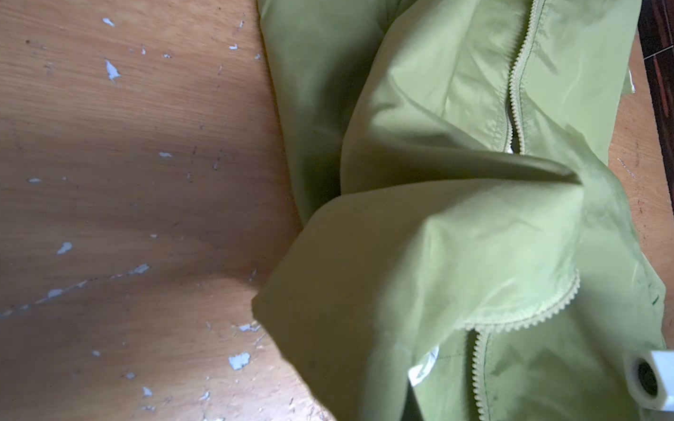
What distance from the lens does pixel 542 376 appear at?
0.223 meters

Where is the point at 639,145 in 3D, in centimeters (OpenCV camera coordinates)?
(47.3, -9.5, 43.6)

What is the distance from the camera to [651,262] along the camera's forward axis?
0.401 meters

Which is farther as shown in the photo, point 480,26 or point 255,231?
point 480,26

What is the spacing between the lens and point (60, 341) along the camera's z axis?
0.434 ft

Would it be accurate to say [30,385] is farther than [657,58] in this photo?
No

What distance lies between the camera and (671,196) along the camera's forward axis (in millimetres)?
511

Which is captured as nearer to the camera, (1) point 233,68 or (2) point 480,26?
(1) point 233,68

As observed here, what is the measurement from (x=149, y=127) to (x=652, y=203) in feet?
2.086

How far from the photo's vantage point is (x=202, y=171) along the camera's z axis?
16.0 cm

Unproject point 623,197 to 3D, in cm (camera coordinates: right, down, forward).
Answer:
(26.9, -1.2, 26.6)

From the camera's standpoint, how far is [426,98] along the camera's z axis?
0.165 meters

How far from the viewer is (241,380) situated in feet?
0.510

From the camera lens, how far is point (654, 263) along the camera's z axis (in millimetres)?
405

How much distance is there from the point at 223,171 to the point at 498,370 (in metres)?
0.215

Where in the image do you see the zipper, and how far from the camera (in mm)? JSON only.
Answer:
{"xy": [519, 72], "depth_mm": 231}

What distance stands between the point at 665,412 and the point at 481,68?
23.7cm

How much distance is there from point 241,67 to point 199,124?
0.038 meters
